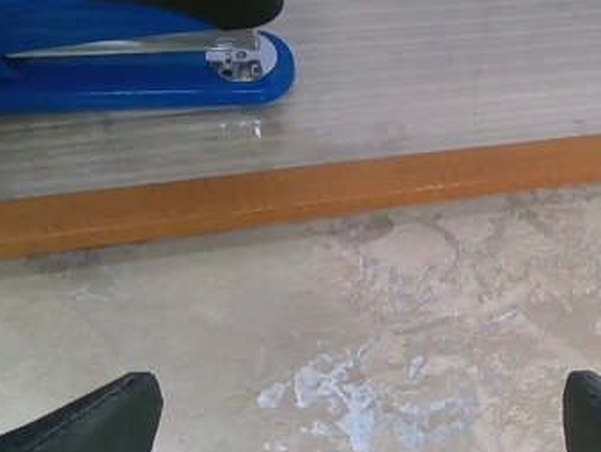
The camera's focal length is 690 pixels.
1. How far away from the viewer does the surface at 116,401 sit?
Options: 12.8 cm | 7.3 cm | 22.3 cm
12.8 cm
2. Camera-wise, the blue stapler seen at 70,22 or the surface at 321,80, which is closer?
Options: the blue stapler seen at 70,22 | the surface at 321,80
the blue stapler seen at 70,22
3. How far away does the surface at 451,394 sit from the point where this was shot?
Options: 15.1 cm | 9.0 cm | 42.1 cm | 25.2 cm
25.2 cm
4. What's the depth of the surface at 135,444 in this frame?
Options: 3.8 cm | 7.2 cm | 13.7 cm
13.7 cm
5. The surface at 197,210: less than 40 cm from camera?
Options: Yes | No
Yes
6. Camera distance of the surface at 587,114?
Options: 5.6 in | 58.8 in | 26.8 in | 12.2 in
12.2 in
